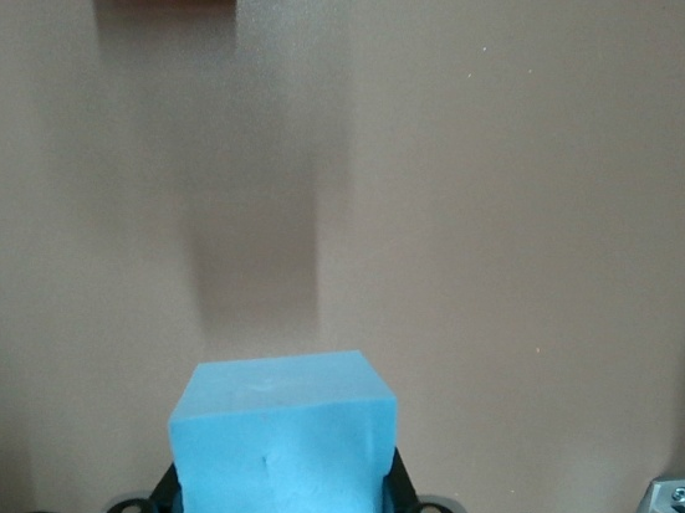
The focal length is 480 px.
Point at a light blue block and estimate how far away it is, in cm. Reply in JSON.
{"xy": [282, 441], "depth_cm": 12.9}
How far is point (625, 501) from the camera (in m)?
0.342
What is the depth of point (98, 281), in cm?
24.8
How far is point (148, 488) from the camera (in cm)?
28.1
